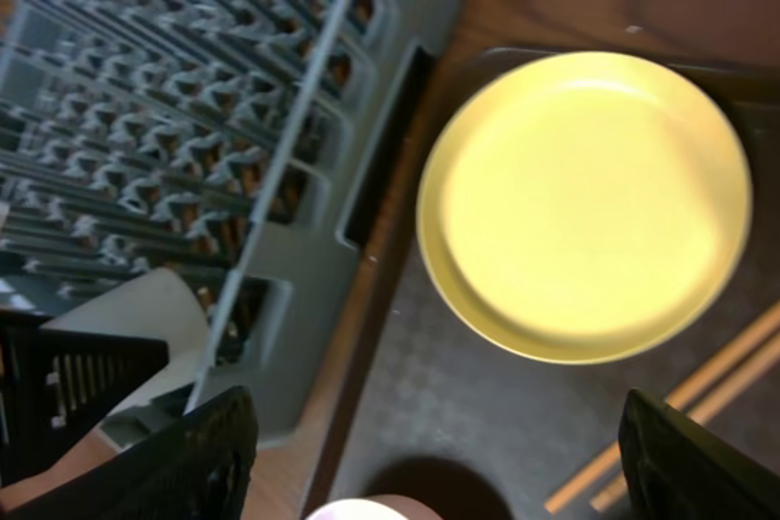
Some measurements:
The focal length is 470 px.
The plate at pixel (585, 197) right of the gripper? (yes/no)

Yes.

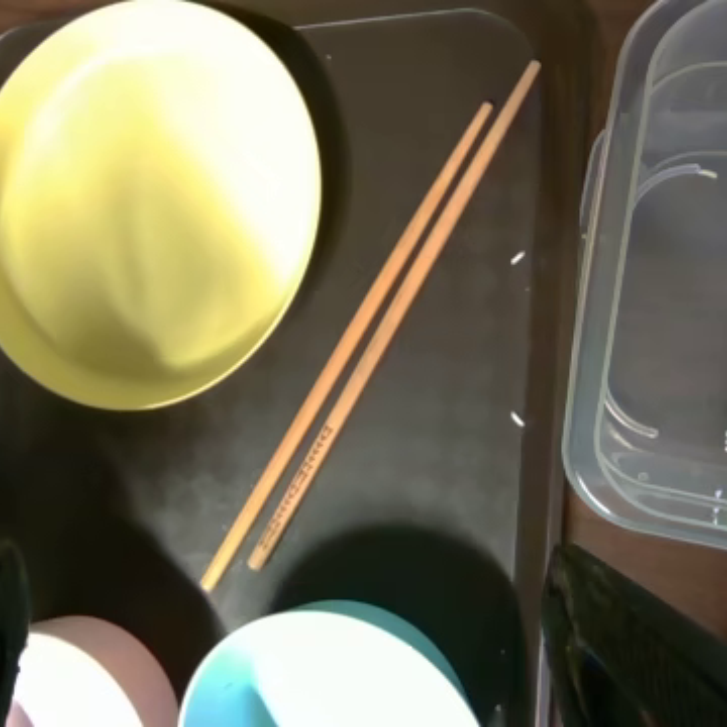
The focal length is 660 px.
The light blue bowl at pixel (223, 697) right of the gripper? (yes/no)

No.

